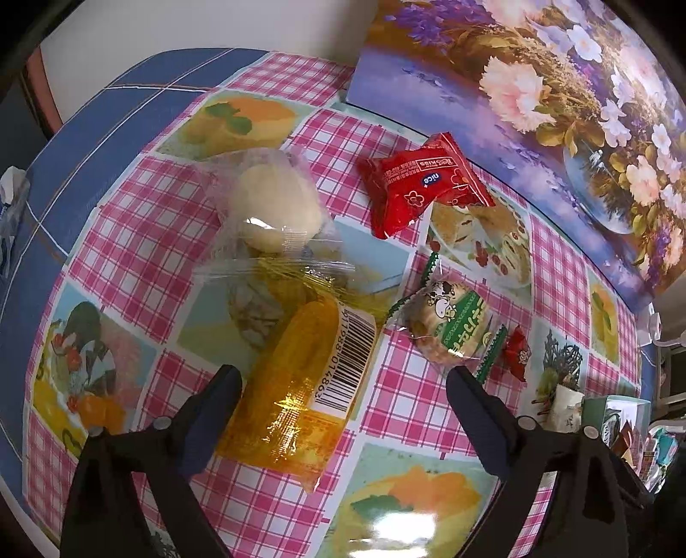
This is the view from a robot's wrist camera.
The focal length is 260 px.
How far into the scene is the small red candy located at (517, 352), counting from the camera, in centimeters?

14.9 cm, roughly.

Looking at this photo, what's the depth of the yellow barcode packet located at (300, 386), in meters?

Close to 0.094 m.

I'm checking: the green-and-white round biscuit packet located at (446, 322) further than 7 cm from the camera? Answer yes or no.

Yes.

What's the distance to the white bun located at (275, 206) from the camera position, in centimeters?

About 12.5 cm.

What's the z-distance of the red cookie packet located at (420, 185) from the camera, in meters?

Around 0.144 m.

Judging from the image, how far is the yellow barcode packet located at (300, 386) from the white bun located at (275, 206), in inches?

It comes to 3.4 in.

